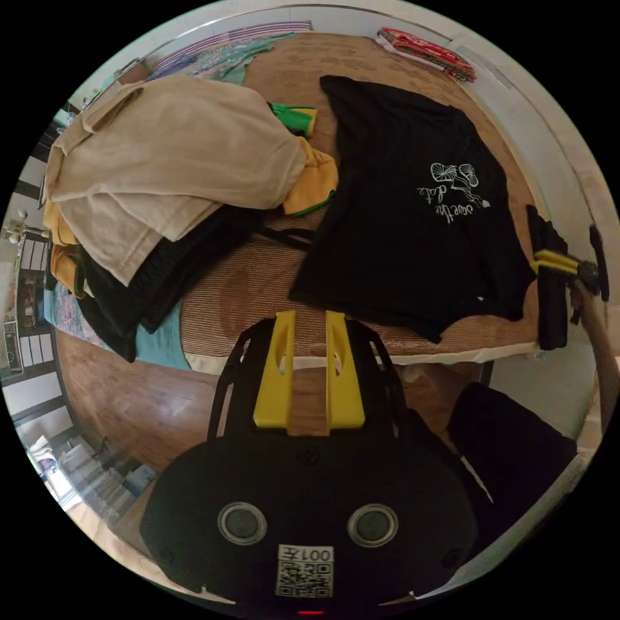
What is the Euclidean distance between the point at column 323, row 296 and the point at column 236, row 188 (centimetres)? The real-world distance between the point at column 323, row 296 and the point at column 236, row 188 is approximately 19.8 centimetres.
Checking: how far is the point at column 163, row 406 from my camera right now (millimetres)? The point at column 163, row 406 lies at roughly 1017 millimetres from the camera.
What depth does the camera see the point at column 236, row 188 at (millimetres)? The camera is separated from the point at column 236, row 188 by 190 millimetres.
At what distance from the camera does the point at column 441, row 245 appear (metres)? In camera coordinates, the point at column 441, row 245 has a depth of 0.305 metres.
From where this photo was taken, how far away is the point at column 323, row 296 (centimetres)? In camera coordinates, the point at column 323, row 296 has a depth of 27.4 centimetres.
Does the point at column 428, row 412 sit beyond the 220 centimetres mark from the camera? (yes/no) no
